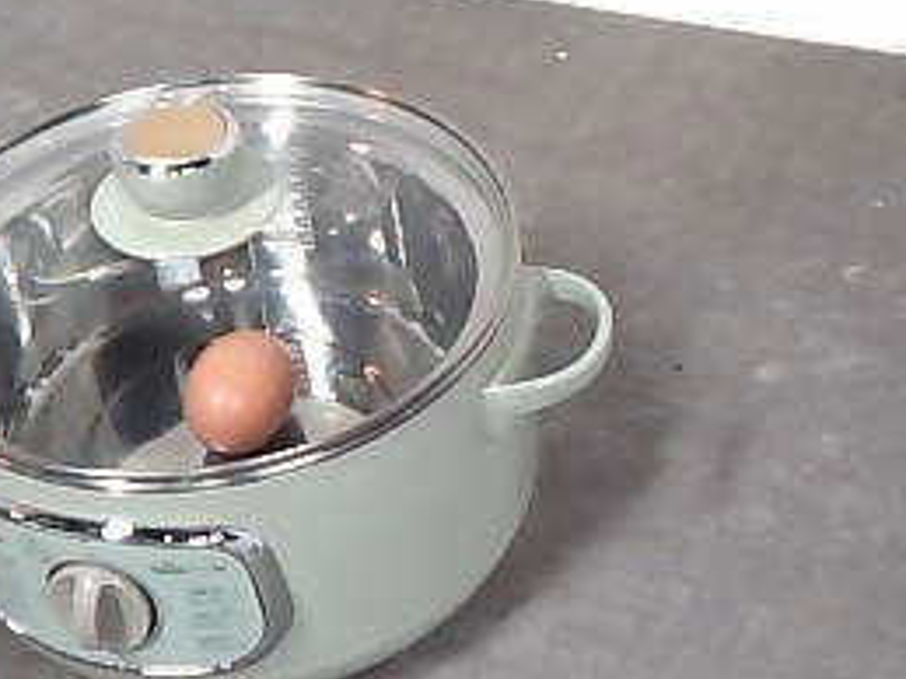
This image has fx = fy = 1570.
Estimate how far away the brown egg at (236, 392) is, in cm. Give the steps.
Physical span ~ 4.2 cm
Endpoints: (187, 392), (292, 392)
Span in the image = 292 - 187 = 105 px
Depth = focal length * physical span / span in the image = 1570 * 4.2 / 105 = 62.8 cm
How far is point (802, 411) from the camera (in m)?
0.697
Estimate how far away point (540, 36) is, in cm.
92.1
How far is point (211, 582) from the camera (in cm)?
53.6
